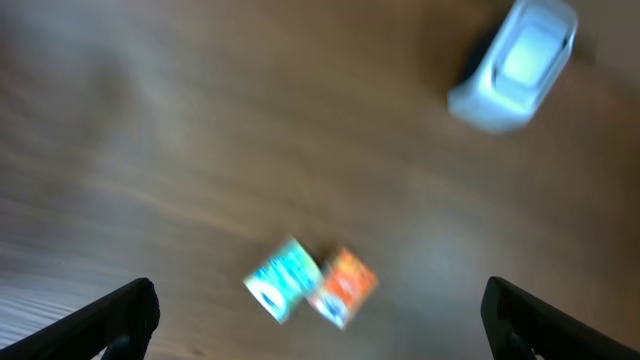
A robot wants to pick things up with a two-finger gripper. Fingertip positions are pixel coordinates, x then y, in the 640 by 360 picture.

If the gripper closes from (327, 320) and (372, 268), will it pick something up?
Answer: No

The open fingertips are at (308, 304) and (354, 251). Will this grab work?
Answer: Yes

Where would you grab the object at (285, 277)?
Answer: [[303, 309], [316, 244]]

